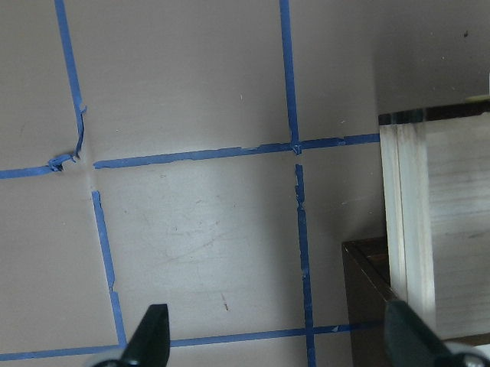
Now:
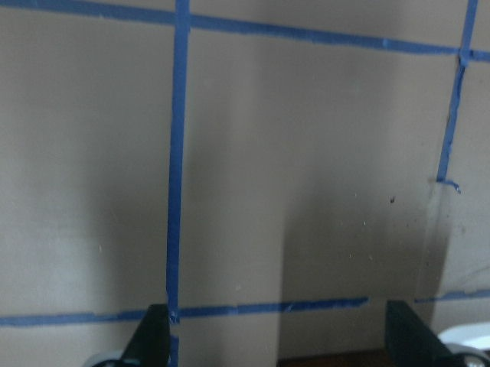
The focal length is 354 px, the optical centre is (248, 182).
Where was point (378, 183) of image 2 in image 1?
[450, 21]
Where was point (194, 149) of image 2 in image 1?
[297, 14]
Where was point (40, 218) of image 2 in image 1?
[201, 78]
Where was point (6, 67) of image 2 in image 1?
out of view
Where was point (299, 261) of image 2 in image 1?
[390, 96]
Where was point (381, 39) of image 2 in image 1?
out of view
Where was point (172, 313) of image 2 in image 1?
[295, 145]
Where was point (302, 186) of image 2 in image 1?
[384, 31]
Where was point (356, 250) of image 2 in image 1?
[439, 82]
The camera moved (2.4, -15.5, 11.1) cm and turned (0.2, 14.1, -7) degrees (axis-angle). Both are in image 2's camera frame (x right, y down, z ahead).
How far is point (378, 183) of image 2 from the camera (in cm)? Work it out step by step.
Match in image 1: (450, 21)
Lens distortion: small
Without the rotation = (450, 21) rotated by (-0.2, -14.1, 7) degrees = (362, 57)
Parallax in y = 57 - 183 = -126 px
Pixels from centre = 57 - 182 = -125 px
Depth = (focal length * move down - pixels from centre * move ahead) / parallax = (354 * (-15.5) - (-125) * 11.1) / (-126) = (-5487 - (-1387.5)) / (-126) = -4099.5 / (-126) = 32.5 cm
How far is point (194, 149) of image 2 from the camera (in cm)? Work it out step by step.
Match in image 1: (297, 14)
Lens distortion: small
Without the rotation = (297, 14) rotated by (-0.2, -14.1, 7) degrees = (229, 19)
Parallax in y = 19 - 149 = -130 px
Pixels from centre = 19 - 182 = -163 px
Depth = (focal length * move down - pixels from centre * move ahead) / parallax = (354 * (-15.5) - (-163) * 11.1) / (-130) = (-5487 - (-1809.3)) / (-130) = -3677.7 / (-130) = 28.3 cm
